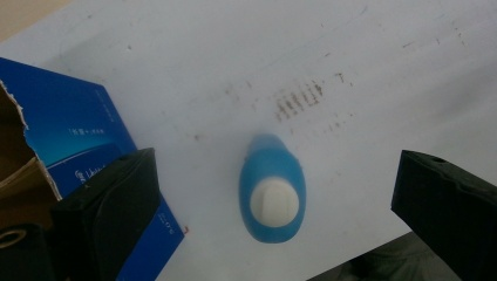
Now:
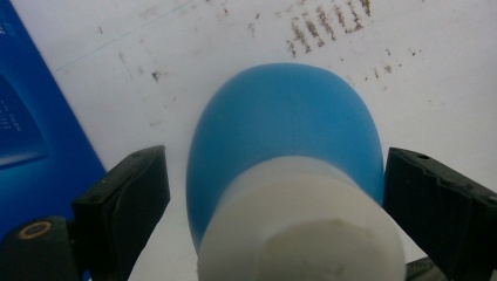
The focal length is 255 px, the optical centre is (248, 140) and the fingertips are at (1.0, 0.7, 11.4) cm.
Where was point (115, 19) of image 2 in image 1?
[172, 106]
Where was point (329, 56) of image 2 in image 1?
[301, 120]
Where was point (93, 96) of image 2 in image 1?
[157, 152]
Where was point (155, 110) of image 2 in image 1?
[196, 158]
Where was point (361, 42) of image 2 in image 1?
[319, 111]
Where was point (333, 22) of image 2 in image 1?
[301, 100]
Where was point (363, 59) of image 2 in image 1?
[322, 120]
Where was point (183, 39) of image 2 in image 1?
[213, 115]
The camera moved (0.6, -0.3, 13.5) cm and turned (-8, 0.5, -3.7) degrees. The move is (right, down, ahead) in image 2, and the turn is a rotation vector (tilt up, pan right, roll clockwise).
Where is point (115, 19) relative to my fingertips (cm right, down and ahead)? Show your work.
Match in image 1: (172, 106)
Lens distortion: small
With the camera's turn undone = (172, 106) rotated by (8, -0.5, 3.7) degrees = (171, 64)
Parallax in x = 171 - 115 = 56 px
Pixels from centre = 171 - 248 = -77 px
Depth = (focal length * move right - pixels from centre * move ahead) / parallax = (255 * 0.6 - (-77) * 13.5) / 56 = (153 - (-1039.5)) / 56 = 1192.5 / 56 = 21.3 cm
Right of the camera: about -11.3 cm
Down from the camera: about -10.2 cm
Offset = (right, down, depth) - fingertips = (-11.3, -10.2, 21.3) - (1.0, 0.7, 11.4) = (-12.3, -10.9, 9.9) cm
Between the fingers? no
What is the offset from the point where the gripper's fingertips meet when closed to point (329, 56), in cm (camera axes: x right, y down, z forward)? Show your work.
Match in image 1: (301, 120)
Lens distortion: small
With the camera's turn undone = (301, 120) rotated by (8, -0.5, 3.7) degrees = (302, 87)
Parallax in y = 87 - 56 = 31 px
Pixels from centre = 87 - 140 = -53 px
Depth = (focal length * move down - pixels from centre * move ahead) / parallax = (255 * (-0.3) - (-53) * 13.5) / 31 = (-76.5 - (-715.5)) / 31 = 639 / 31 = 20.6 cm
Right of the camera = (x - centre x) * depth / focal length = (329 - 248) * 20.6 / 255 = 6.5 cm
Down from the camera = (y - centre y) * depth / focal length = (56 - 140) * 20.6 / 255 = -6.8 cm
Offset = (right, down, depth) - fingertips = (6.5, -6.8, 20.6) - (1.0, 0.7, 11.4) = (5.5, -7.5, 9.2) cm
Between the fingers? no
